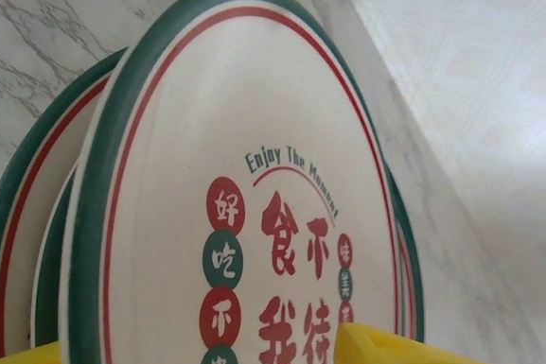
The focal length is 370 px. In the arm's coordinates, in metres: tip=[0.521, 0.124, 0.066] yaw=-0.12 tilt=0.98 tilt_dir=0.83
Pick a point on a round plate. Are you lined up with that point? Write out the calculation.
Round plate: at (40, 165)
Where the gripper would land if it went straight down: (150, 331)
Gap right in the image ≈ -0.047 m
Gap up in the image ≈ 0.043 m
Image right, in the arm's axes = (cos(yaw), sin(yaw)) = (cos(-0.12), sin(-0.12)) = (0.993, -0.120)
Image up, in the arm's axes = (-sin(yaw), cos(yaw)) = (0.120, 0.993)
Move = gap right · image right + gap up · image up = -0.047 · (0.993, -0.120) + 0.043 · (0.120, 0.993) = (-0.042, 0.048) m
Target = tip + move = (0.521, 0.124) + (-0.042, 0.048) = (0.479, 0.172) m
Distance to move = √((-0.042)² + 0.048²) = 0.064 m
Lined up (within 0.02 m)? 0.064 ≥ 0.02, so no
